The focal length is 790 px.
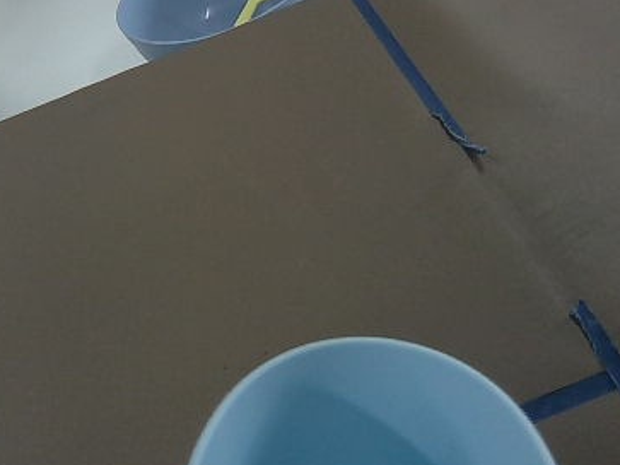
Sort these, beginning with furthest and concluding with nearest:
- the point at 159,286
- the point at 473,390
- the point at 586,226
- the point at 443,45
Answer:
the point at 443,45
the point at 159,286
the point at 586,226
the point at 473,390

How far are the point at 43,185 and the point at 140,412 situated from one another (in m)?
0.221

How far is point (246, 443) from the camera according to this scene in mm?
191

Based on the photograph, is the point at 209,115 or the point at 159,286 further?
the point at 209,115

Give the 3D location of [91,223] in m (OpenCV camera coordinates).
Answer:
(-0.140, -0.006, 0.509)

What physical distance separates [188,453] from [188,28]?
489 millimetres

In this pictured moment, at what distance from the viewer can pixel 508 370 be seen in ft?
1.171

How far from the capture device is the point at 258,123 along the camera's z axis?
529 mm

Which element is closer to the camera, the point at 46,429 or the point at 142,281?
the point at 46,429

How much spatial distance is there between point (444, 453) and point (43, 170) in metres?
0.443

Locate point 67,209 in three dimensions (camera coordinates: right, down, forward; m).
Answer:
(-0.160, -0.015, 0.526)

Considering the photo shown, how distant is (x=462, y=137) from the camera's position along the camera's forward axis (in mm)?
462

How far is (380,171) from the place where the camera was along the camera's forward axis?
1.526 feet

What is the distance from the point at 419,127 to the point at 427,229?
0.085m

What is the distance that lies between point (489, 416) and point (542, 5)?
413mm

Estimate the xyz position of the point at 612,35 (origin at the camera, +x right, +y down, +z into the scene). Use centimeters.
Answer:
(18.9, -12.3, 48.9)

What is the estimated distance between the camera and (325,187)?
1.541ft

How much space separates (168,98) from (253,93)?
71mm

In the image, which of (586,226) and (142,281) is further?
(142,281)

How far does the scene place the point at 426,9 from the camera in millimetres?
564

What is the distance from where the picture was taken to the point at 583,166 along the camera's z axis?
1.389 feet

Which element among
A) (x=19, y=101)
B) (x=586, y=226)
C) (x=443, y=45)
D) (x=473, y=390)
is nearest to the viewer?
(x=473, y=390)

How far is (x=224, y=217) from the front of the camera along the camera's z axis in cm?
47.6
